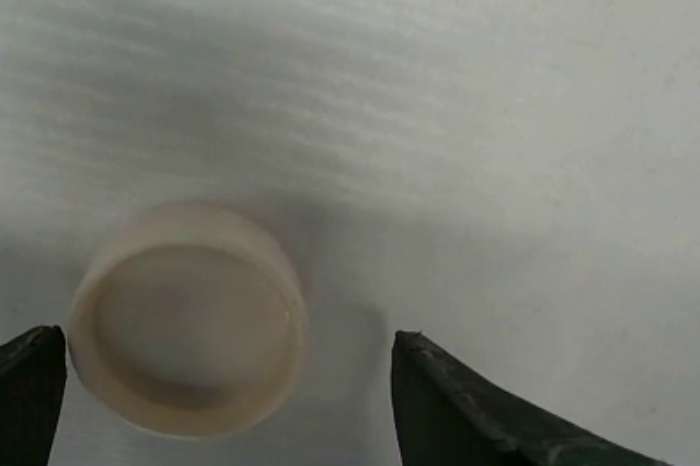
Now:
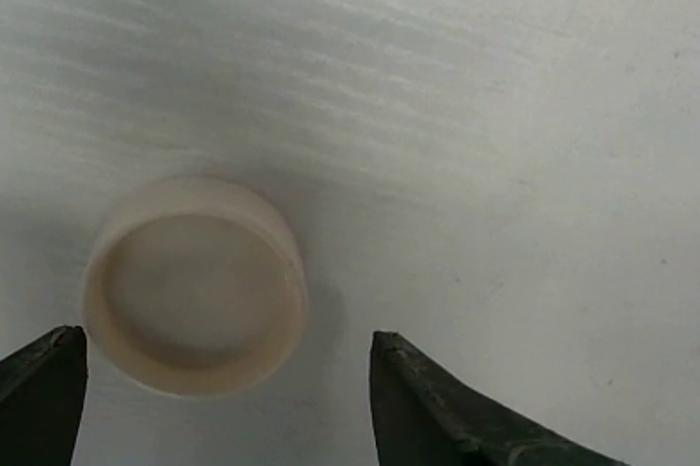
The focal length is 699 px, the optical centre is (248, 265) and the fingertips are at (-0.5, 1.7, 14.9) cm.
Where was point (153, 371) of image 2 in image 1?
[142, 409]
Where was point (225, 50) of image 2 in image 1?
[241, 72]
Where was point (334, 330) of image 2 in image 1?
[340, 368]
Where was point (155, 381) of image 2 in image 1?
[144, 420]
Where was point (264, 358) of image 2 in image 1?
[262, 398]
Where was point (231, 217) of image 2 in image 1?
[229, 247]
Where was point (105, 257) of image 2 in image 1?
[95, 288]
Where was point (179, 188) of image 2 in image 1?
[177, 217]
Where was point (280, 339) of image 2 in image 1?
[280, 377]
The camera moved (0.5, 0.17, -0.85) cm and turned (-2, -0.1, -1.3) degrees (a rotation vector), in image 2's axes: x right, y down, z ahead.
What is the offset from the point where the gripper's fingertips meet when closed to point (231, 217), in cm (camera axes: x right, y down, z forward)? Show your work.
Same point in image 1: (229, 247)
Lens distortion: small
Without the rotation = (229, 247) rotated by (2, 0.1, 1.3) degrees = (231, 222)
Disparity in y = 222 - 217 = 5 px, too small to triangulate
Depth by eye ≈ 15.1 cm
Right of the camera = (x - centre x) · depth / focal length = (231 - 248) · 15.1 / 699 = -0.4 cm
Down from the camera = (y - centre y) · depth / focal length = (217 - 265) · 15.1 / 699 = -1.0 cm
From the fingertips = (right, down, depth) - fingertips = (-0.4, -1.0, 15.1) - (-0.5, 1.7, 14.9) = (0.1, -2.7, 0.2) cm
Between the fingers? no
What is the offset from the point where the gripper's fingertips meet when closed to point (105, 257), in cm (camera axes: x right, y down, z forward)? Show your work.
Same point in image 1: (95, 288)
Lens distortion: small
Without the rotation = (95, 288) rotated by (2, 0.1, 1.3) degrees = (96, 260)
Disparity in x = 96 - 105 = -9 px, too small to triangulate
Depth by eye ≈ 15.6 cm
Right of the camera = (x - centre x) · depth / focal length = (105 - 248) · 15.6 / 699 = -3.2 cm
Down from the camera = (y - centre y) · depth / focal length = (257 - 265) · 15.6 / 699 = -0.2 cm
From the fingertips = (right, down, depth) - fingertips = (-3.2, -0.2, 15.6) - (-0.5, 1.7, 14.9) = (-2.7, -1.9, 0.7) cm
Between the fingers? no
